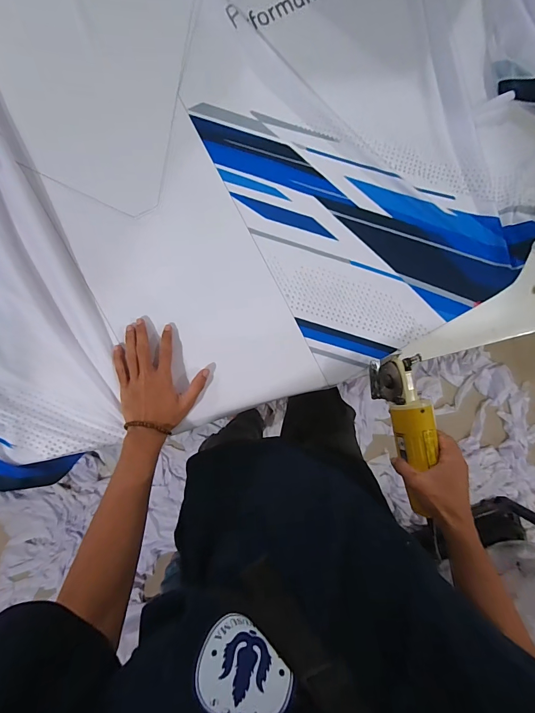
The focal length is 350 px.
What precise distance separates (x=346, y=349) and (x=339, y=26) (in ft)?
1.758

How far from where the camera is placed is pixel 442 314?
0.607 m

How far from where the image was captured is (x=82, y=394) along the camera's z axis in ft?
1.752

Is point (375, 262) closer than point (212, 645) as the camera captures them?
No

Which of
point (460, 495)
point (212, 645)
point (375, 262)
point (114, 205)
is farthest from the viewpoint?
point (375, 262)

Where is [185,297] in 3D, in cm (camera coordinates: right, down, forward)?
(-13.2, -9.6, 56.0)

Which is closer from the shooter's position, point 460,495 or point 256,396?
point 460,495

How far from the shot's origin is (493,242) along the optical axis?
0.603 metres

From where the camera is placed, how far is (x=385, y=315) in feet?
1.959

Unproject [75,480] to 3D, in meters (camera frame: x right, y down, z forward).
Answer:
(-0.707, 0.458, 1.275)

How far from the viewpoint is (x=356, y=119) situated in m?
0.573

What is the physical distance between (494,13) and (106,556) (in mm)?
1022

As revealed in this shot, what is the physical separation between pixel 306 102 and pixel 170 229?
305 millimetres

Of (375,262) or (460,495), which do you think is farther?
(375,262)

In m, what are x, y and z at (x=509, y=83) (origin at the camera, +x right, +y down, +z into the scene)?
(0.417, -0.471, 0.596)

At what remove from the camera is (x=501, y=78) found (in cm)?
60.4

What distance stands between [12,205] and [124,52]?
0.287 meters

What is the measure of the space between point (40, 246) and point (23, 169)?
112mm

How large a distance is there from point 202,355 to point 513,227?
0.583 m

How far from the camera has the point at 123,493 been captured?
44.2 cm

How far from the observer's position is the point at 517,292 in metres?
0.621

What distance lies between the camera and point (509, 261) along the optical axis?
609mm

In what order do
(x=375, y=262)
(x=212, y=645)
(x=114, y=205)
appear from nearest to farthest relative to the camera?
(x=212, y=645) < (x=114, y=205) < (x=375, y=262)
